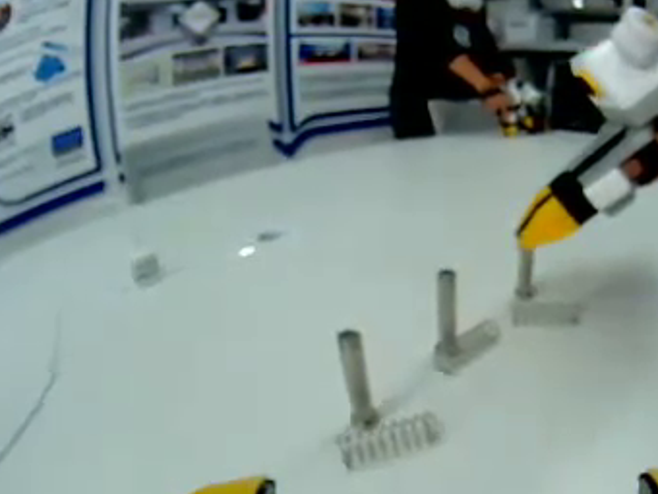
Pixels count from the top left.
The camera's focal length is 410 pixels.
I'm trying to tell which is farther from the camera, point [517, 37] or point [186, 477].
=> point [517, 37]
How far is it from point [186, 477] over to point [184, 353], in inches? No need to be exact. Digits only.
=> 5
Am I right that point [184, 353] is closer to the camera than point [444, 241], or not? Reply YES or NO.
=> YES
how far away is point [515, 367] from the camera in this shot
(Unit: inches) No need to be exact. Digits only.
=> 9
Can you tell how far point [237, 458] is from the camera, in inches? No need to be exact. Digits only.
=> 8
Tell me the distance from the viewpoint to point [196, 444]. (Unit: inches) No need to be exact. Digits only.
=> 9
